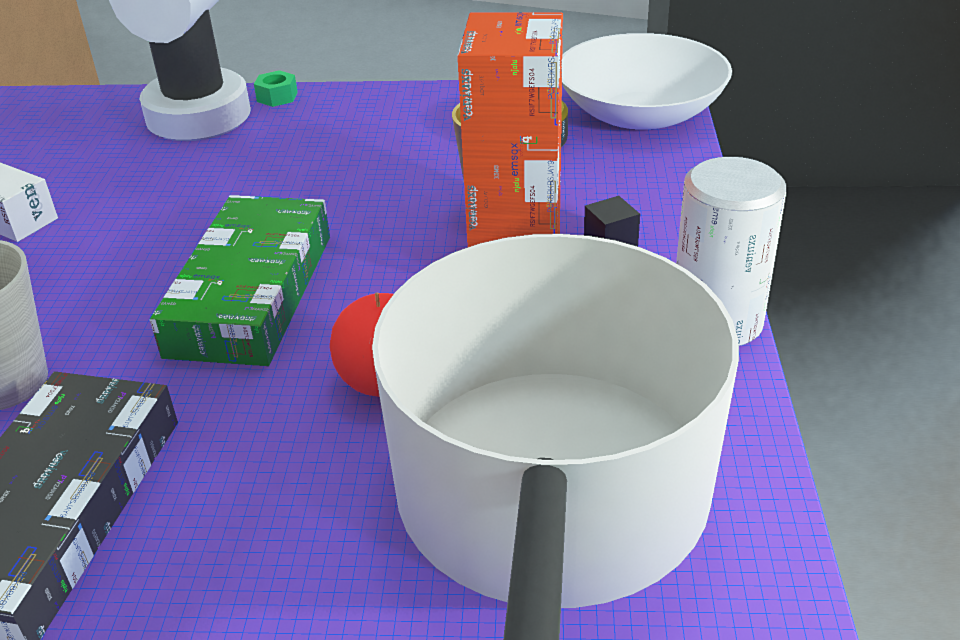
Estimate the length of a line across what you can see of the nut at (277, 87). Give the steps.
Actual span ~ 4.2 cm
Edges: (255, 92), (295, 84)
Span in the image = sqrt((295 - 255)**2 + (92 - 84)**2) = 41 px
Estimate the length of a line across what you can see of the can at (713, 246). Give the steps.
Actual span ~ 6.5 cm
Edges: (678, 241), (774, 257)
Span in the image = sqrt((774 - 678)**2 + (257 - 241)**2) = 97 px
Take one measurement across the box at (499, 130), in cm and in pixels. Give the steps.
Actual span ~ 6.9 cm
Edges: (461, 130), (560, 130)
Span in the image = 560 - 461 = 99 px
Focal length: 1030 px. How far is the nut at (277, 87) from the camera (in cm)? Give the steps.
Distance = focal length * actual span / span in the image = 1030 * 4.2 / 41 = 105.5 cm
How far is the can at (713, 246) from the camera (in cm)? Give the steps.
Distance = focal length * actual span / span in the image = 1030 * 6.5 / 97 = 69.0 cm
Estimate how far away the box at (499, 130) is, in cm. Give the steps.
Distance = focal length * actual span / span in the image = 1030 * 6.9 / 99 = 71.8 cm
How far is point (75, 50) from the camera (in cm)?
257.7
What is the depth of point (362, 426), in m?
0.681
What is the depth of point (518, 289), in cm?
66.6
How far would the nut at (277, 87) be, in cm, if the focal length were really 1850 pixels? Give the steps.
Distance = focal length * actual span / span in the image = 1850 * 4.2 / 41 = 189.5 cm
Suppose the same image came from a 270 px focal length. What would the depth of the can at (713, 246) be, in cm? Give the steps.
Distance = focal length * actual span / span in the image = 270 * 6.5 / 97 = 18.1 cm
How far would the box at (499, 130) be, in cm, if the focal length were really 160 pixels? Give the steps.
Distance = focal length * actual span / span in the image = 160 * 6.9 / 99 = 11.2 cm
